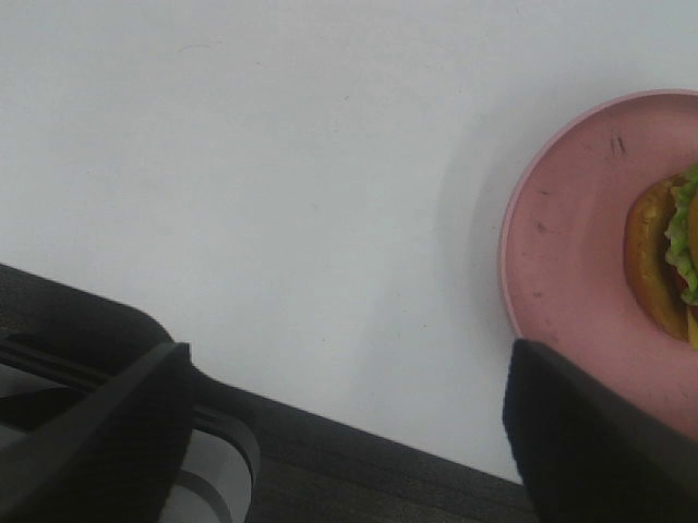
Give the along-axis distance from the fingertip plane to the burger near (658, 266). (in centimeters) 17.2cm
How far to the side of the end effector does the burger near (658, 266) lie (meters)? right by 0.174m
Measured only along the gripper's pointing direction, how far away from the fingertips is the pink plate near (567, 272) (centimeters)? 18.0cm
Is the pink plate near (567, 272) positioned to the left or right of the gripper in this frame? right
